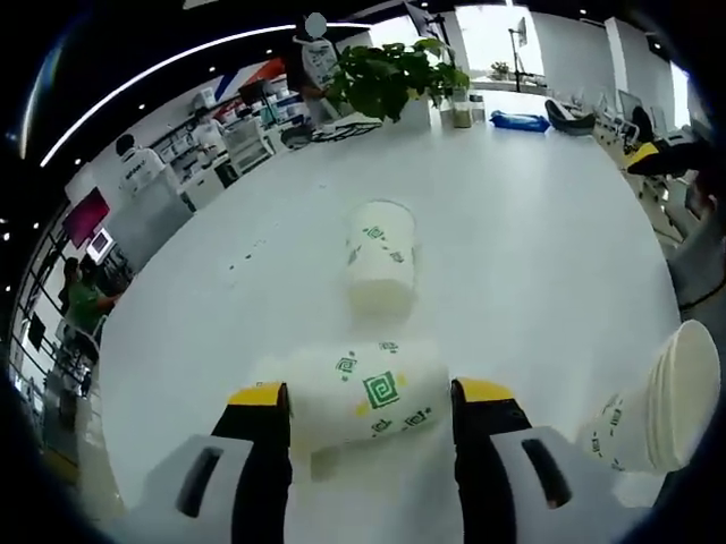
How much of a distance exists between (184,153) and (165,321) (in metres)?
4.89

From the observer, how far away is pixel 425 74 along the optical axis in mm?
445

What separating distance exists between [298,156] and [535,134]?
0.72 m

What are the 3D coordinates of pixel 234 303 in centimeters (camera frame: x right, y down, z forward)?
(-17.7, 4.3, 27.8)

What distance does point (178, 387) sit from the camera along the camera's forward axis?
0.661 feet

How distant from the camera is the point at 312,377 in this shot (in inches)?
4.43

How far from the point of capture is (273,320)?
9.42 inches

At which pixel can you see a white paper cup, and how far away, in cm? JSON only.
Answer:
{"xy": [361, 385], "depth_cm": 10.7}

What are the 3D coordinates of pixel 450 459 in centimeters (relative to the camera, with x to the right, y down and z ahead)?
(5.3, 12.2, 11.2)

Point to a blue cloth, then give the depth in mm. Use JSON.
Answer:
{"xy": [520, 120], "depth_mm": 457}

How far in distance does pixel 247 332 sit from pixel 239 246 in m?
0.20

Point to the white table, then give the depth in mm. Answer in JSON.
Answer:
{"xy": [533, 227], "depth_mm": 228}

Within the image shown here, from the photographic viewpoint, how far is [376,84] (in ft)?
1.51

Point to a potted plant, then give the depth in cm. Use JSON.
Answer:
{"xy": [391, 74], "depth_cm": 41.6}

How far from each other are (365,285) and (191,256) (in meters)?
0.48

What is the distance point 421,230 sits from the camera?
0.28m

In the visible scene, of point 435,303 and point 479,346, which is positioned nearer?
point 479,346

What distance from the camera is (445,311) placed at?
0.19 m

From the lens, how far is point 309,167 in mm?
583

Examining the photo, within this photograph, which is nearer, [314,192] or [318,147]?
[314,192]
